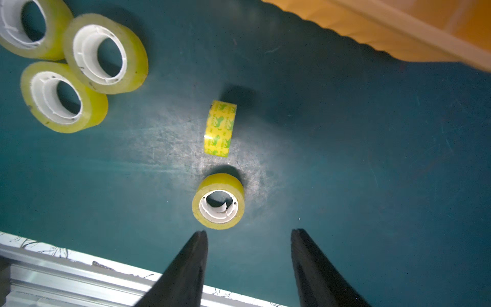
**Tool tip moves 0.1 m along its heading. Still short of the flat-lying roll at (218,205) afterwards?**
no

**Teleop check — nudging the hand 0.11 m forward, would it still be short of the green-patterned roll at (220,127)?**
no

**how far to strafe and how far to raise or lower to aim at the green-patterned roll at (220,127)
Measure in m. Reply in plain English.**
0.019 m to the left and 0.045 m up, roughly.

**Does reaching the flat-lying roll at (218,205) mean moving the hand left or right? Reply in plain English.**
Left, as far as I can tell.

